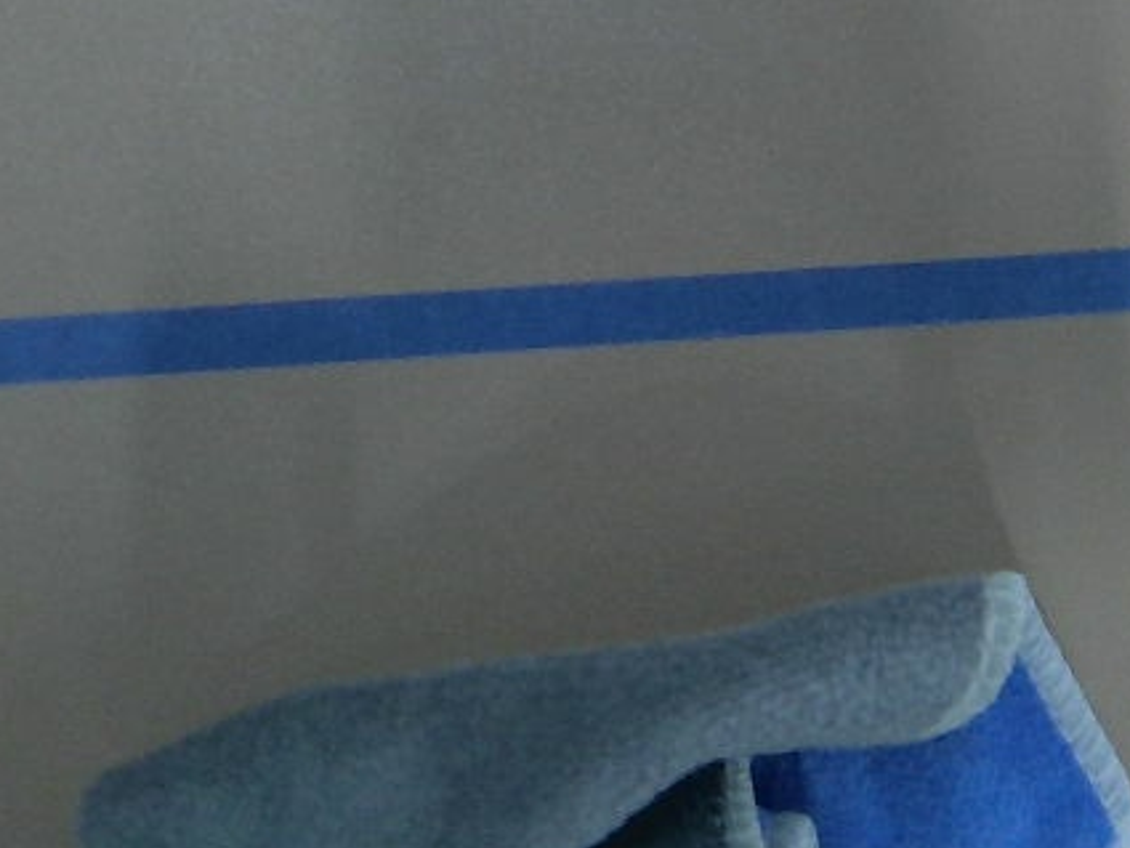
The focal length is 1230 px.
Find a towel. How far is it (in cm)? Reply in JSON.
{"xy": [695, 772], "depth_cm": 16.6}
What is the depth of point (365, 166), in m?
0.202
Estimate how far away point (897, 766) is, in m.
0.194
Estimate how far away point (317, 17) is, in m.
0.202
